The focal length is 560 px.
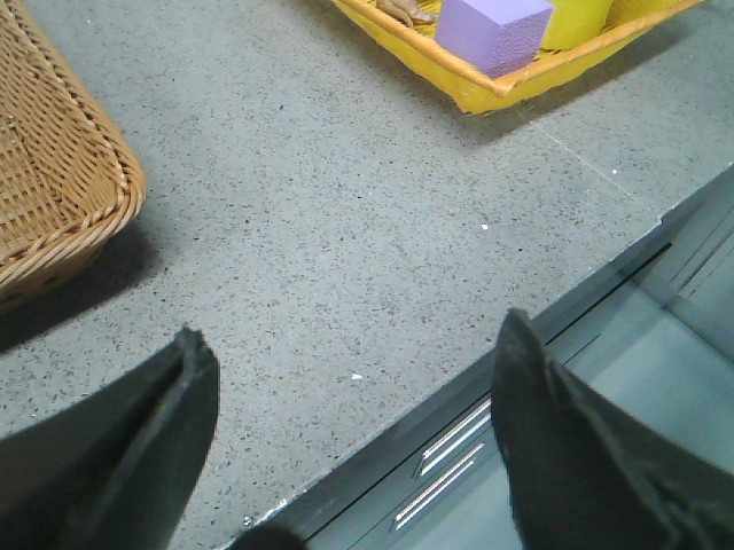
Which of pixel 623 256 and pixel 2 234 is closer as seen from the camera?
pixel 2 234

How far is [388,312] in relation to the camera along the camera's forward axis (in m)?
0.33

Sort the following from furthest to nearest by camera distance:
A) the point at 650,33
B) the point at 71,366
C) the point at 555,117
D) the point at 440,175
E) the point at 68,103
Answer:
1. the point at 650,33
2. the point at 555,117
3. the point at 440,175
4. the point at 68,103
5. the point at 71,366

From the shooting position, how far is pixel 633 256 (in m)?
0.39

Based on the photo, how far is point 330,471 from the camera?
0.27m

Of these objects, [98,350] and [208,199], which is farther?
[208,199]

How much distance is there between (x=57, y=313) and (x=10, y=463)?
27.8 cm

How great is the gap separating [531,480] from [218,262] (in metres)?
0.27

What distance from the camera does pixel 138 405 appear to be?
0.268 feet

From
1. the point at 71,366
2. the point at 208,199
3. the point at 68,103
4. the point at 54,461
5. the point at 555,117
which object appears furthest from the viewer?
the point at 555,117

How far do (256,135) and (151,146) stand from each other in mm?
73

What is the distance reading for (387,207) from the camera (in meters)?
0.38

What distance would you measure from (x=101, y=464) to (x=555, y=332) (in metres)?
0.38

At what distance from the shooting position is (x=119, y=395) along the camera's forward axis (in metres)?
0.08

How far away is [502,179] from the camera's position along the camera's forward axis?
15.80 inches

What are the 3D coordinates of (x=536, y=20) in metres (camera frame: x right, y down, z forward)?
(0.126, -0.172, 0.425)

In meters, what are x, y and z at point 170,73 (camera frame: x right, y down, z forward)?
(-0.158, -0.140, 0.451)

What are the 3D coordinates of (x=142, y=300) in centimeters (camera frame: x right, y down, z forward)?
(-12.7, 2.9, 32.0)

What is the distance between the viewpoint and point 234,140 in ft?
1.34

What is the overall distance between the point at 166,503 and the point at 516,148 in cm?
38.2

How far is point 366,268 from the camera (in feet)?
1.13

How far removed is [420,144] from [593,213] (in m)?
0.13
